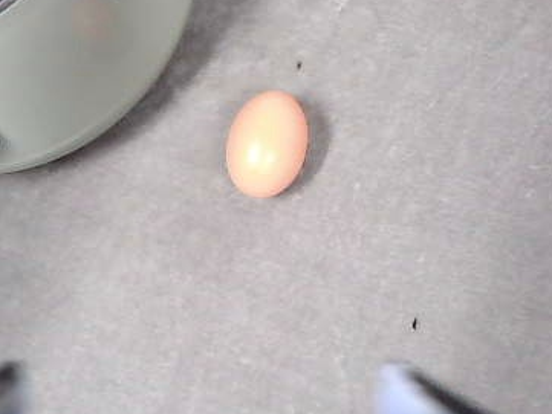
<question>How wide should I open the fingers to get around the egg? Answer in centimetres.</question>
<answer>Around 4 cm.</answer>
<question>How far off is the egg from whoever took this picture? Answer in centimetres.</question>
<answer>Around 36 cm.</answer>
